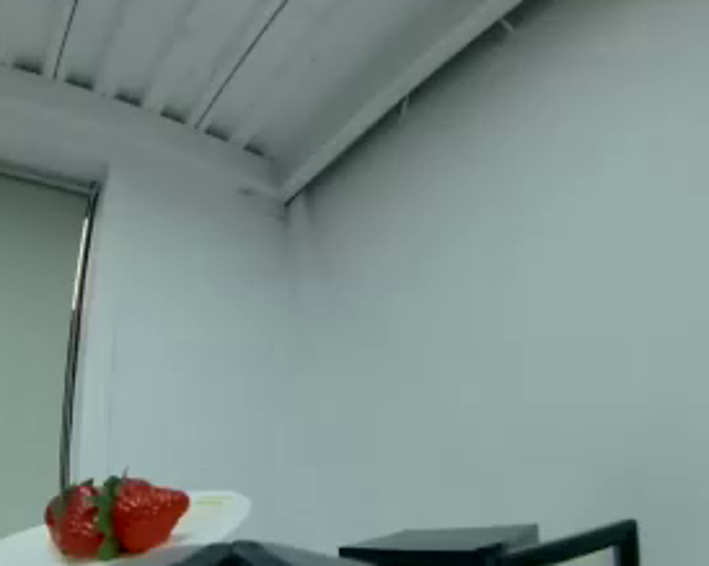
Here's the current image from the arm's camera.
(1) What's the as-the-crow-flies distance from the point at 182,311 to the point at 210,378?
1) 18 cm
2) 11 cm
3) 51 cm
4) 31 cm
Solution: 4
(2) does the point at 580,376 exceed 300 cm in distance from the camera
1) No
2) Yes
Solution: 1
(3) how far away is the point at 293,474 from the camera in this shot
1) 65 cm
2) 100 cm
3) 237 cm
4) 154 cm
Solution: 4
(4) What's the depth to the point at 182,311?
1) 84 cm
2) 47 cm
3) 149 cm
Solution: 3
